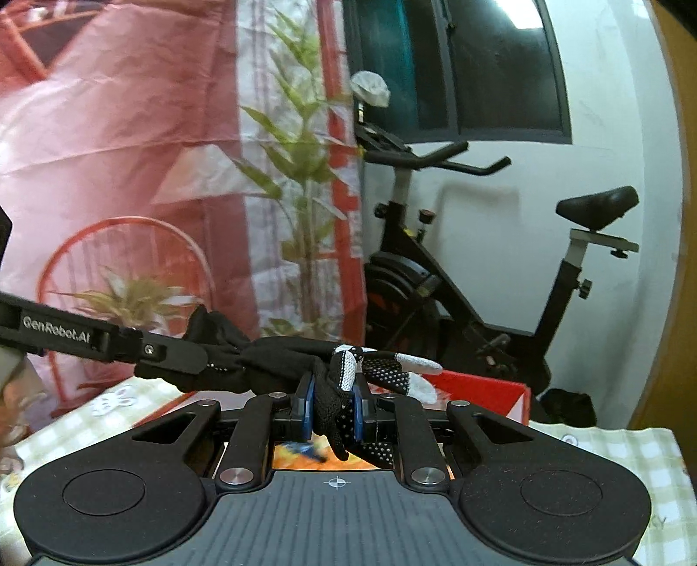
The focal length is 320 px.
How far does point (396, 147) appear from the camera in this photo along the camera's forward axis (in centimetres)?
102.6

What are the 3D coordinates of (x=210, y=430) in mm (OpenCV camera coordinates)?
(-33, 34, 78)

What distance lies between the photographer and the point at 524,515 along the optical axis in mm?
40

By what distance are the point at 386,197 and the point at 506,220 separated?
475mm

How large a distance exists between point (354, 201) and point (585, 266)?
2.698 ft

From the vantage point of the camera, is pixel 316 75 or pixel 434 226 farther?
pixel 434 226

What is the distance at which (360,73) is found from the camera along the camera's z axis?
126.6 centimetres

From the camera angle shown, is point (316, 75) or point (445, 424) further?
point (316, 75)

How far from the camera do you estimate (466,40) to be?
0.976 meters

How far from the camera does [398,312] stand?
1.120 m

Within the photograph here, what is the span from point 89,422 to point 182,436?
1.763 ft

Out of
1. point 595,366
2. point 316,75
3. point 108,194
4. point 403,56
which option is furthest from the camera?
point 403,56

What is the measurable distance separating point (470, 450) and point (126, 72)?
79.1cm

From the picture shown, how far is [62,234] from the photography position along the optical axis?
1.492ft

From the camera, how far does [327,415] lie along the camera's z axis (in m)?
0.124

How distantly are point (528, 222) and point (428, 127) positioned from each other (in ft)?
2.191

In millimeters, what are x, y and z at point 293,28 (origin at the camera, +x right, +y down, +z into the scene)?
(-114, -789, 675)

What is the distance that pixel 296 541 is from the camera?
0.041m

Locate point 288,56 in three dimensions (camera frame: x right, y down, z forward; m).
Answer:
(-0.125, -0.680, 0.695)

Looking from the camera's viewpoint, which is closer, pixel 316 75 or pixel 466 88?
pixel 316 75

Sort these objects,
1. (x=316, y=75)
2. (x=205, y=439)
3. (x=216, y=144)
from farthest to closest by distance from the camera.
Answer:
(x=316, y=75) → (x=216, y=144) → (x=205, y=439)

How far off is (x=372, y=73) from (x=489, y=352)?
4.448 ft

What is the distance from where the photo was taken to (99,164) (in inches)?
18.68
